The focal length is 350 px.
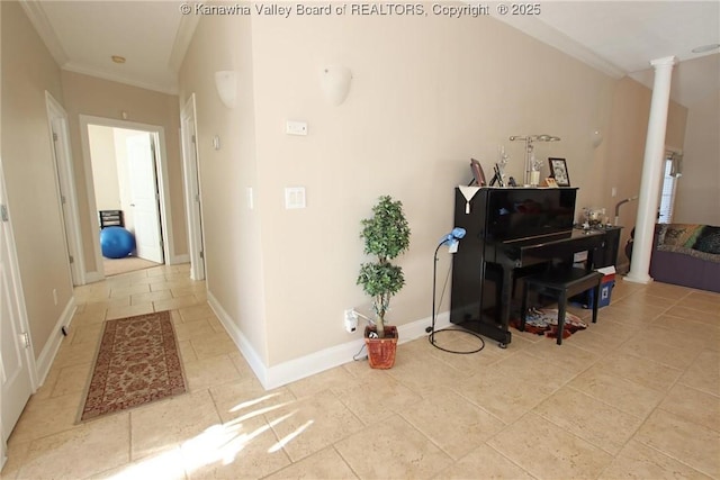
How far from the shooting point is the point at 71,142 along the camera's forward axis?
4.14 metres

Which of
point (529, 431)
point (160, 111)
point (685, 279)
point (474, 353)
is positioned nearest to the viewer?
point (529, 431)

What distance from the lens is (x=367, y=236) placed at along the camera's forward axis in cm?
221

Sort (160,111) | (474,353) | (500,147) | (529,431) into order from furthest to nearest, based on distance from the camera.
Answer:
1. (160,111)
2. (500,147)
3. (474,353)
4. (529,431)

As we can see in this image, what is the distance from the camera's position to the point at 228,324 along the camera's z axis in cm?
288

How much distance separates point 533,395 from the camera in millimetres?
2027

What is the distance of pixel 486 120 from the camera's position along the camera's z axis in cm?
287

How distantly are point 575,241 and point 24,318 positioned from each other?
394 cm

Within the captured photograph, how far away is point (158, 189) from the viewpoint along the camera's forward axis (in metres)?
5.15

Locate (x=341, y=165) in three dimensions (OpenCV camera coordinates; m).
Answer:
(-0.11, -0.46, 2.17)

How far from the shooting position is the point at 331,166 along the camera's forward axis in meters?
2.13

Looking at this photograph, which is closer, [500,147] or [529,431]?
[529,431]

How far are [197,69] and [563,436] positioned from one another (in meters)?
3.66

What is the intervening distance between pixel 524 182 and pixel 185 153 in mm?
3691

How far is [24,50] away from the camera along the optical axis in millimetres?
2645

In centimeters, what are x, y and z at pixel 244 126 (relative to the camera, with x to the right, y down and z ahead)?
(-66, -65, 201)

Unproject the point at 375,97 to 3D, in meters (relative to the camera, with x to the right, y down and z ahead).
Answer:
(0.10, -0.91, 2.25)

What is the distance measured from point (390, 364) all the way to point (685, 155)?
770 cm

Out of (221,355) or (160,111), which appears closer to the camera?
(221,355)

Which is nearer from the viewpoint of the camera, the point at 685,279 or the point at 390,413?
the point at 390,413

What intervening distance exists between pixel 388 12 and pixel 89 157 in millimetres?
4128

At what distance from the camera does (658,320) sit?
3.11 m

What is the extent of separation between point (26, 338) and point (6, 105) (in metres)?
1.43
